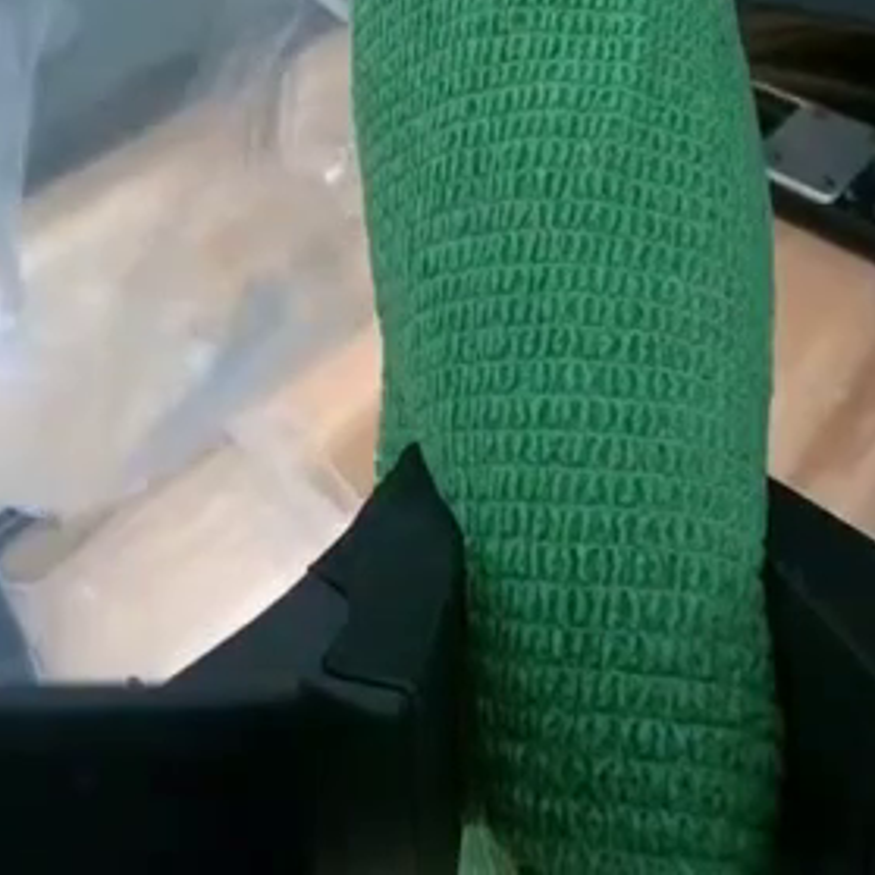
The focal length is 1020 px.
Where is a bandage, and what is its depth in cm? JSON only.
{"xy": [559, 252], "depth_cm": 8.4}
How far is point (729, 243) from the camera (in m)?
0.088
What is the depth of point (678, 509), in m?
0.078
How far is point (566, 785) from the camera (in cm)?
7.5
